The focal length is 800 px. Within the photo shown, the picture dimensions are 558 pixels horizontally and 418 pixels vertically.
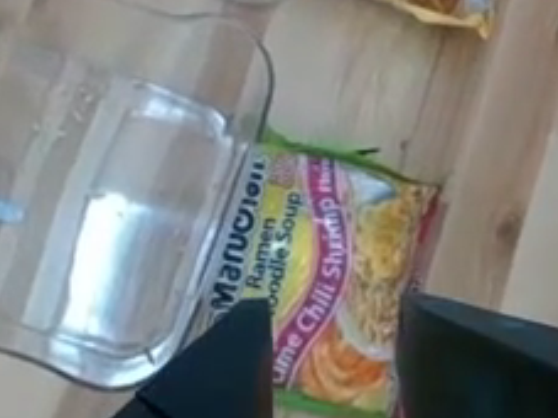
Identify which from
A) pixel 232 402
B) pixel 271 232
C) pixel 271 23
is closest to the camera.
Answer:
pixel 232 402

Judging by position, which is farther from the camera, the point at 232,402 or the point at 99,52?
the point at 99,52

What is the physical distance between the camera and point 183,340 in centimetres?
41.5

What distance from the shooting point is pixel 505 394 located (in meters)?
0.075

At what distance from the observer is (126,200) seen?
1.429ft

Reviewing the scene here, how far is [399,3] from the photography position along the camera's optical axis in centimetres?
45.5

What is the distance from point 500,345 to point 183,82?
0.391 meters

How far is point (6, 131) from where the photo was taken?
43.6 cm

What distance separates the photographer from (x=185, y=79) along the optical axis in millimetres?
452

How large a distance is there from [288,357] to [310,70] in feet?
0.550

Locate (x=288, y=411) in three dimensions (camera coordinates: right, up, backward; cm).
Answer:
(0.5, -10.7, -42.4)

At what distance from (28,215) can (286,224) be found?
14.1 cm

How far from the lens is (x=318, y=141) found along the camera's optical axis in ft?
1.489

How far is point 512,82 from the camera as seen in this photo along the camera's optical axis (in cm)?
47.3

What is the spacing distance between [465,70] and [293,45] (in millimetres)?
103

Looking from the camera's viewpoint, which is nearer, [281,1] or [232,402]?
[232,402]

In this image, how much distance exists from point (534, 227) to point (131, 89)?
24.2cm

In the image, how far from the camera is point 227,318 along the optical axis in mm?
97

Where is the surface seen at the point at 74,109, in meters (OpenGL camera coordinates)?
(-0.114, 0.056, -0.442)

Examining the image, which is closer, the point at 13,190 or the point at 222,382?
the point at 222,382

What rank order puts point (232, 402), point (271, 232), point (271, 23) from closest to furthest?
point (232, 402) < point (271, 232) < point (271, 23)

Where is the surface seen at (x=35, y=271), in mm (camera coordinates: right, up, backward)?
(-130, -33, -423)
